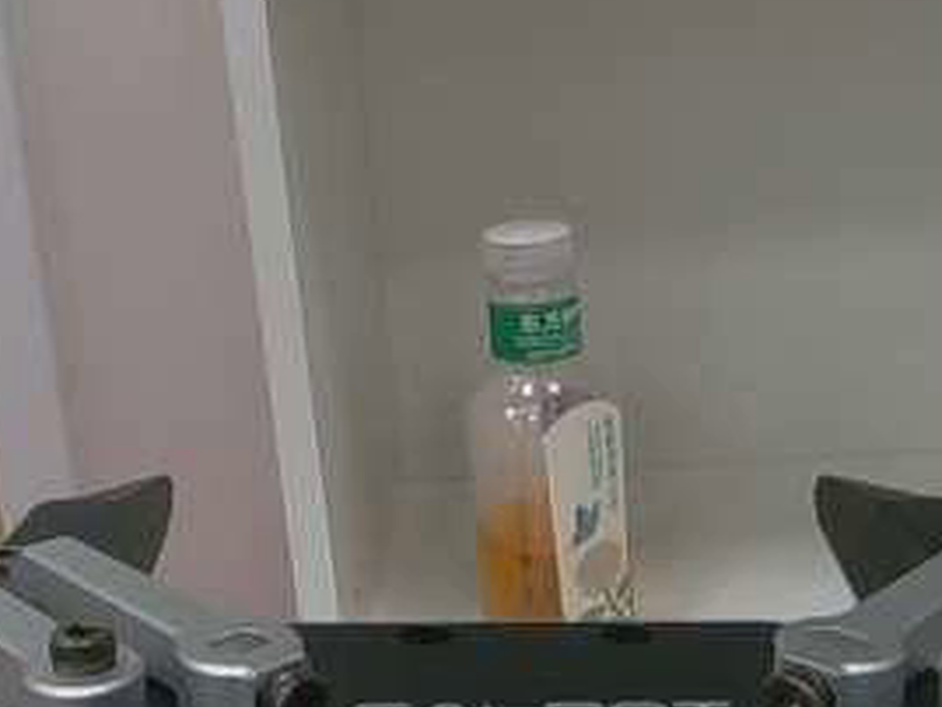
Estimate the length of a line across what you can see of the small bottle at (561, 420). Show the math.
Physical size ≈ 6.6 cm
Edge pixels: (472, 427), (618, 416)
Apparent size = √((618 - 472)² + (427 - 416)²) = 146 px
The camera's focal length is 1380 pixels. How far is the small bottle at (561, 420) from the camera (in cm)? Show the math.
Depth = focal length · physical size / apparent size = 1380 · 6.6 / 146 = 62.4 cm
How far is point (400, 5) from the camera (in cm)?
79.2
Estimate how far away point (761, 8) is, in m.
0.774
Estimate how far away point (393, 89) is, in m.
0.803
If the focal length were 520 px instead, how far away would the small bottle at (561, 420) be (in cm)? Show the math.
Depth = focal length · physical size / apparent size = 520 · 6.6 / 146 = 23.5 cm
